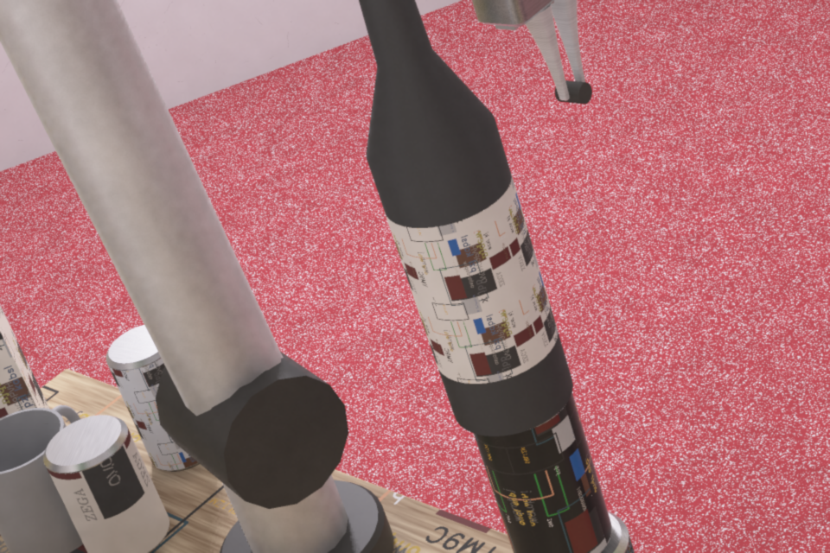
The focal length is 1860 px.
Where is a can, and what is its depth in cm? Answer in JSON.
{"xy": [106, 486], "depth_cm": 152.3}
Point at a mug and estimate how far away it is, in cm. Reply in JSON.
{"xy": [32, 484], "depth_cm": 156.4}
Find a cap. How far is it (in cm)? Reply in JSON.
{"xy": [577, 92], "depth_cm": 148.0}
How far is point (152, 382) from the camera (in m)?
1.606
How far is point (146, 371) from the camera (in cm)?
160.0
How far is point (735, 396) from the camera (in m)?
2.883
